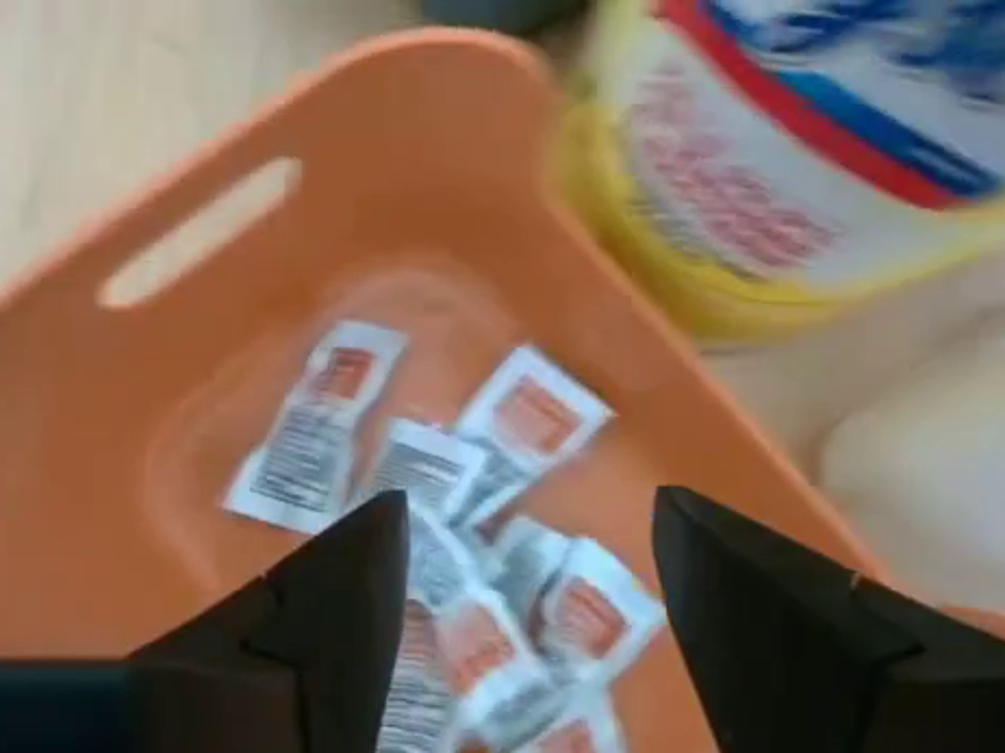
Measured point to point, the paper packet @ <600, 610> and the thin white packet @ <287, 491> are 9.1 centimeters apart.
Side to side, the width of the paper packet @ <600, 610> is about 3.2 centimeters.
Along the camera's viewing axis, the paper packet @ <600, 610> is 19.5 centimeters out.
